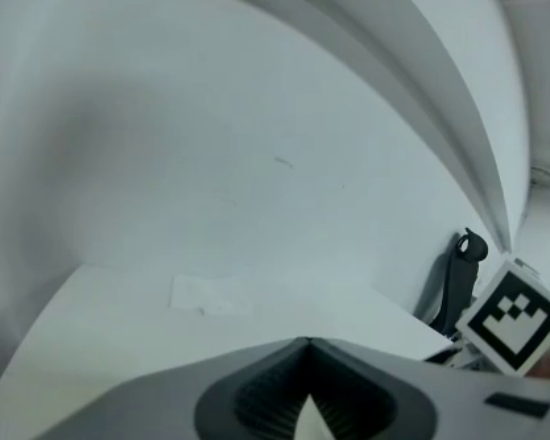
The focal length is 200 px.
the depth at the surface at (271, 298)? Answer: ~39.7 cm
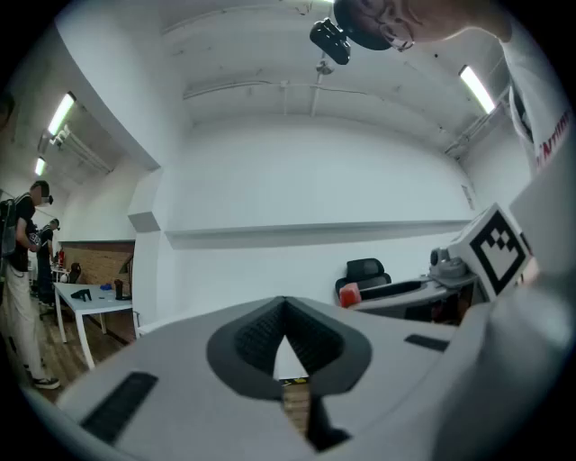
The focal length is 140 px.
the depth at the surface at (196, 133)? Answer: ~131.3 cm
